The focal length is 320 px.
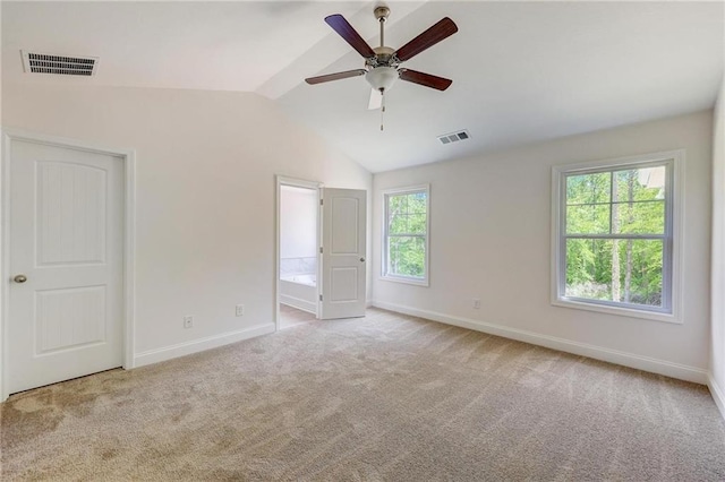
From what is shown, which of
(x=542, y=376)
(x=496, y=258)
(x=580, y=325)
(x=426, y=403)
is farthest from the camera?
(x=496, y=258)

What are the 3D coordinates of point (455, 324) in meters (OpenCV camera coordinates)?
(1.33, 1.18, 4.59)

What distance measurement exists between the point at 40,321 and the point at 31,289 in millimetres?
283

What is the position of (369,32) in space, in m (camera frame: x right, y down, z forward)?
(0.06, -1.76, 2.73)

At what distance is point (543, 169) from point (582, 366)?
7.14ft

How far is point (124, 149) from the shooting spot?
2.97m

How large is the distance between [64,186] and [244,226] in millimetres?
1614

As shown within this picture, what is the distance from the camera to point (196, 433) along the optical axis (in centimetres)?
208

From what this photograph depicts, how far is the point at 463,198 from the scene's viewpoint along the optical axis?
453cm

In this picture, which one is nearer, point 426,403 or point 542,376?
point 426,403

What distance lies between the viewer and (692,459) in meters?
1.89

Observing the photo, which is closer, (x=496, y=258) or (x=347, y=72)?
(x=347, y=72)

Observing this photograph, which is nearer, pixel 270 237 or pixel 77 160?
pixel 77 160

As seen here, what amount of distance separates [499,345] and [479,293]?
775 mm

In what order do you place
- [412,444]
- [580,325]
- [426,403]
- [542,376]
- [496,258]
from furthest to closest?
[496,258]
[580,325]
[542,376]
[426,403]
[412,444]

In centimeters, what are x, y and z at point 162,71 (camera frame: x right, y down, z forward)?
(-176, -149, 284)

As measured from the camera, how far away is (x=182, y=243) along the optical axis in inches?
133

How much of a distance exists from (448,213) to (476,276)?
99cm

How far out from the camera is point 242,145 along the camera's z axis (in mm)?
3830

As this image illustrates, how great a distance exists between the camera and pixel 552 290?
147 inches

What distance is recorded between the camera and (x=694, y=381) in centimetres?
288

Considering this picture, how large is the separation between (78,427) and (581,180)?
195 inches

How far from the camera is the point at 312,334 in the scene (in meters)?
4.11
